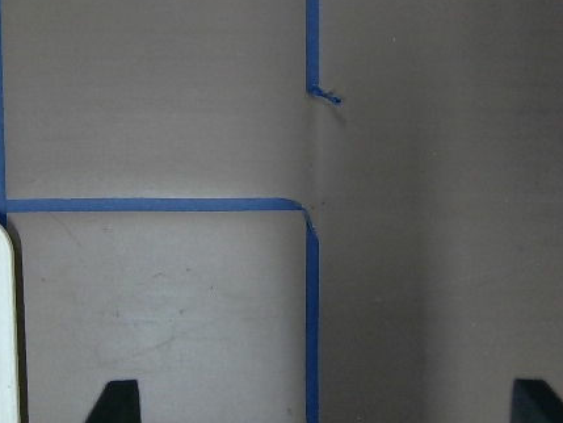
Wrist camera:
[INFO] point [57, 376] range from camera: 0.48 m
[INFO] Euclidean distance point [356, 99] to point [46, 92]: 0.23 m
[INFO] distance camera to point [232, 385]: 0.48 m
